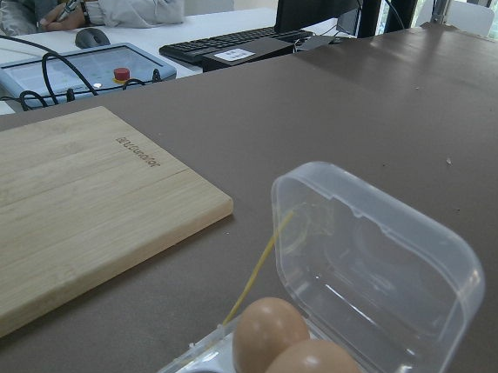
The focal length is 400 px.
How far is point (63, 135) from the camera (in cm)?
41.8
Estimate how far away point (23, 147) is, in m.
0.393
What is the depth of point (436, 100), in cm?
64.4
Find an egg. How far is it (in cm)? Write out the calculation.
Location: (270, 326)
Opposite edges: (233, 363), (294, 307)
Apparent span = √((294 − 233)² + (363 − 307)²) = 83 px
Physical span ≈ 4.2 cm
Distance from the camera = focal length × physical span / apparent span = 400 × 4.2 / 83 = 20.2 cm
